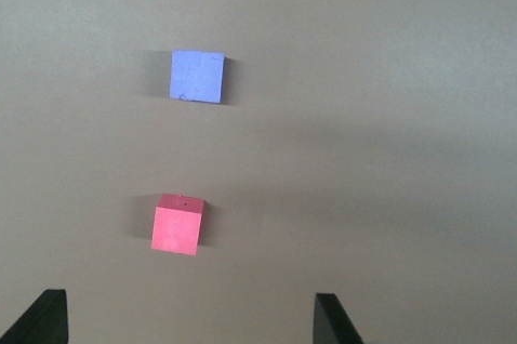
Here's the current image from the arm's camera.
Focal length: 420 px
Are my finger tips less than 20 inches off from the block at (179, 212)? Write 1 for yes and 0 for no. 1
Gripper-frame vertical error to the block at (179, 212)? 1.6 inches down
